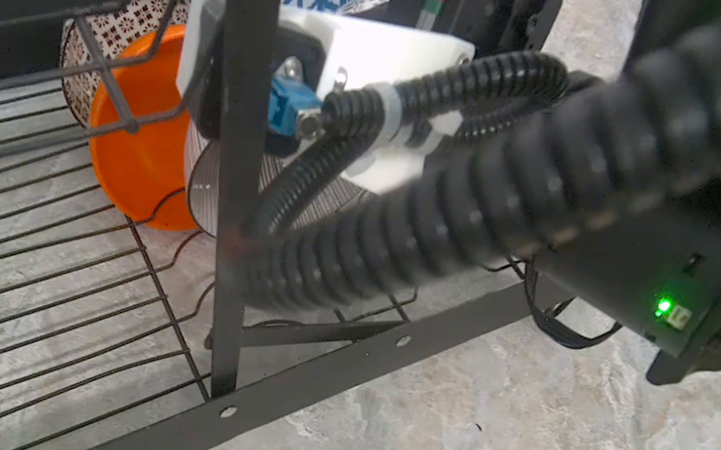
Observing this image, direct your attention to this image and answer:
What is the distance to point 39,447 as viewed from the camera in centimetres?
26.7

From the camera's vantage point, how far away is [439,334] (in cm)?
32.1

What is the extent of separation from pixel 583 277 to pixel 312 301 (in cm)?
13.0

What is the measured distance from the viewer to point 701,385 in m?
0.40

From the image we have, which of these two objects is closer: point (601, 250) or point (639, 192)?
point (639, 192)

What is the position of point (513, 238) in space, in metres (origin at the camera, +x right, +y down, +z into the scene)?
(0.017, 0.002, 0.071)

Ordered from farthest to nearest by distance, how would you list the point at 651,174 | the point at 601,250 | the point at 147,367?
the point at 147,367 > the point at 601,250 > the point at 651,174

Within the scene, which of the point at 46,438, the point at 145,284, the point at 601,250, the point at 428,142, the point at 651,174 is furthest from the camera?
the point at 145,284

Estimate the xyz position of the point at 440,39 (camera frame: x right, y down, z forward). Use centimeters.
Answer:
(2.3, -5.3, 20.3)

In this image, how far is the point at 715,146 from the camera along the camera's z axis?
0.07 m

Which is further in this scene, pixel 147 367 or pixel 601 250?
pixel 147 367

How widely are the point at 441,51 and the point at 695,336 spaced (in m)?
0.11

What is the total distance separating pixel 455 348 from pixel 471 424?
0.05 meters

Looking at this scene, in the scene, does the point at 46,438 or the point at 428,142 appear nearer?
the point at 428,142

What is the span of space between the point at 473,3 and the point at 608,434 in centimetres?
26.1

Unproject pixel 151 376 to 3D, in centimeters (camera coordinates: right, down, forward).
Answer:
(-11.8, 7.9, 30.6)

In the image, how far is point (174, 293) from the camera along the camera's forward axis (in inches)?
13.49

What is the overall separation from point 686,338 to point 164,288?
0.27 meters

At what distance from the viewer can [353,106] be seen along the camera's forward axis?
152 millimetres

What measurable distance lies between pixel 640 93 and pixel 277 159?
0.416 ft

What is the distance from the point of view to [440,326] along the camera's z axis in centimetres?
31.3

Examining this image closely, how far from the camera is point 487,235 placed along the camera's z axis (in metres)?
0.07

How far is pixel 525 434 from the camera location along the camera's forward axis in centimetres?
34.4
